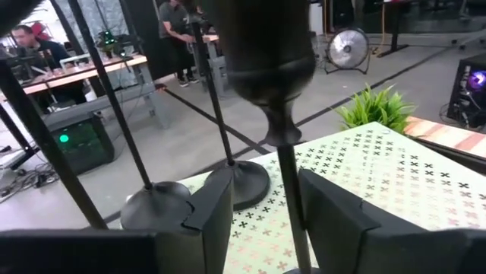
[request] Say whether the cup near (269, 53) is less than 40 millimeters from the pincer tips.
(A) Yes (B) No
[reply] (B) No
